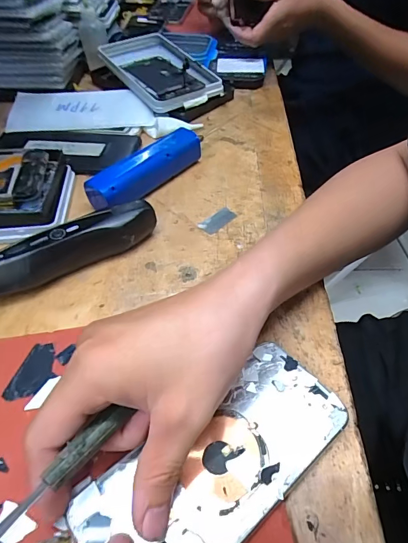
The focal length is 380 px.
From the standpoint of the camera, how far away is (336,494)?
21.5 centimetres

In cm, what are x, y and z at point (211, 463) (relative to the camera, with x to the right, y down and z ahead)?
(0.5, 10.9, 21.9)

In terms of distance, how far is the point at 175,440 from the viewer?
0.19 metres

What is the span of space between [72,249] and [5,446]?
14.5 centimetres

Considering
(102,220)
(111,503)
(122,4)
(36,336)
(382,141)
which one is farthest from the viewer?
(122,4)

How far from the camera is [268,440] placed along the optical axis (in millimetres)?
225

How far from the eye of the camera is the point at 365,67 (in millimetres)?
621

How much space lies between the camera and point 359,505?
0.688ft

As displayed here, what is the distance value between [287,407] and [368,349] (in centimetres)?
15.4

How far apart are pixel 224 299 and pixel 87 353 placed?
0.07 meters

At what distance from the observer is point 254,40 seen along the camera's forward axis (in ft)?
1.86

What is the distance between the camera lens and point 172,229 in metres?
0.37

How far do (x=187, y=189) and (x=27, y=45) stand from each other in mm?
302

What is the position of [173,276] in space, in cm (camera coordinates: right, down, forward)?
(-2.4, 0.4, 33.2)

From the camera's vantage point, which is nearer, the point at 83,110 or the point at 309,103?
the point at 83,110

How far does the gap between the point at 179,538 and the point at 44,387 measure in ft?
0.42

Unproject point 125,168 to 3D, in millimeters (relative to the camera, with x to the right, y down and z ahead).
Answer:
(-73, -99, 382)

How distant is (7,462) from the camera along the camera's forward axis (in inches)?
9.39

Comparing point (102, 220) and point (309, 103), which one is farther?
point (309, 103)

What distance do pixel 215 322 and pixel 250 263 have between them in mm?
48

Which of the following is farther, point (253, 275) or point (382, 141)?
point (382, 141)

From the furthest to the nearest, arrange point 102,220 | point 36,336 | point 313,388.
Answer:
point 102,220 → point 36,336 → point 313,388

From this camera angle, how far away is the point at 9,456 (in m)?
0.24
